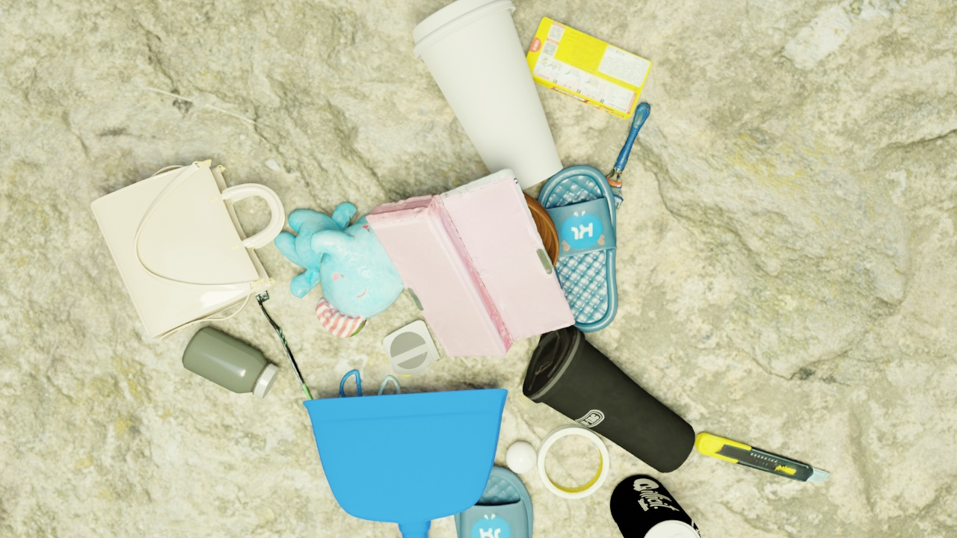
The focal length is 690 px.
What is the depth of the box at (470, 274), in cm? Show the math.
Opposite edges: (440, 194), (504, 354)
Actual span across the view ≈ 19.9 cm
Apparent span = sqrt((504 - 440)^2 + (354 - 194)^2) = 172 px
Depth = focal length * actual span / apparent span = 690 * 19.9 / 172 = 79.8 cm
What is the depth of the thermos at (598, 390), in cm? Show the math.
Opposite edges: (533, 352), (695, 442)
Actual span across the view ≈ 23.2 cm
Apparent span = sqrt((695 - 533)^2 + (442 - 352)^2) = 185 px
Depth = focal length * actual span / apparent span = 690 * 23.2 / 185 = 86.5 cm
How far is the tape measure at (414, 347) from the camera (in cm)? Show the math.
Opposite edges: (400, 327), (421, 372)
Actual span across the view ≈ 6.4 cm
Apparent span = sqrt((421 - 400)^2 + (372 - 327)^2) = 50 px
Depth = focal length * actual span / apparent span = 690 * 6.4 / 50 = 88.3 cm
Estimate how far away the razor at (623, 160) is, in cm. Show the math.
Opposite edges: (646, 102), (615, 205)
Actual span across the view ≈ 13.9 cm
Apparent span = sqrt((646 - 615)^2 + (205 - 102)^2) = 108 px
Depth = focal length * actual span / apparent span = 690 * 13.9 / 108 = 88.8 cm
